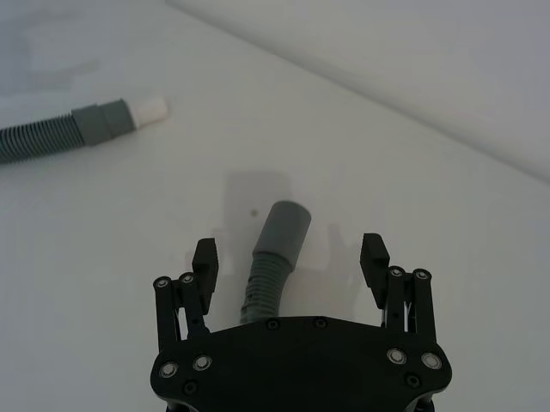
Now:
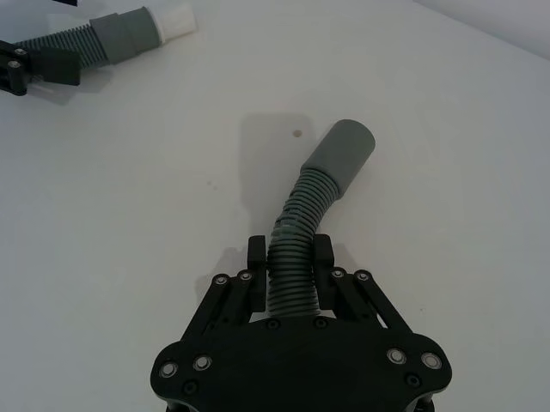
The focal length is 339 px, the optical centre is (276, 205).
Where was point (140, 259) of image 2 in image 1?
[91, 343]
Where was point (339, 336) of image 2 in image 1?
on the gripper
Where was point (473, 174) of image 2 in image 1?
[401, 262]
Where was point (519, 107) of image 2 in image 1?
[439, 203]
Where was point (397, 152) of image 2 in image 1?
[336, 241]
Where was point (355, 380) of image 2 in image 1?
on the gripper
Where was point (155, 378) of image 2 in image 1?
on the gripper
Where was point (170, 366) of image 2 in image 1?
on the gripper
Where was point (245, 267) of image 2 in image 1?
hidden
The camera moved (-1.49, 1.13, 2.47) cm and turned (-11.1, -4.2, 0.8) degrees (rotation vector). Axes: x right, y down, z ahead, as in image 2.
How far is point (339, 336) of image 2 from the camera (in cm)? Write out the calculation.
In image 1: it moves with the camera, so can't triangulate
Depth by eye ~ 10.6 cm
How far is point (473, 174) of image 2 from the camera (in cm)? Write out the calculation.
In image 1: (401, 262)
Lens distortion: small
Without the rotation = (401, 262) rotated by (11.1, 4.2, -0.8) degrees = (429, 195)
Disparity in x = 429 - 473 = -44 px
Pixels from centre = 429 - 276 = 153 px
Depth = (focal length * move right - pixels from centre * move ahead) / disparity = (339 * (-1.49) - 153 * 2.47) / (-44) = (-505.11 - 377.91) / (-44) = -883.02 / (-44) = 20.1 cm
